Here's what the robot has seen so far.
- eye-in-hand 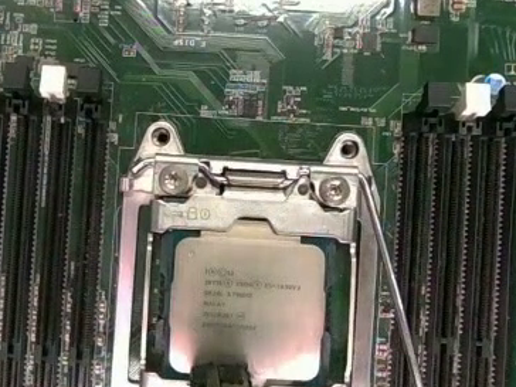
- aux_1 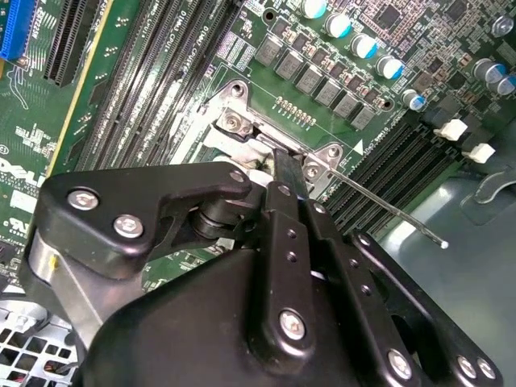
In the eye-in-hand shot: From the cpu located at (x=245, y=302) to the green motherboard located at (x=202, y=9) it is 8.7 centimeters.
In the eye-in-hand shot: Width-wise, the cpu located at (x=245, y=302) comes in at 4.4 centimeters.
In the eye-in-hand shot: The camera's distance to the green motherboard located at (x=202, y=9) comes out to 17.0 centimeters.
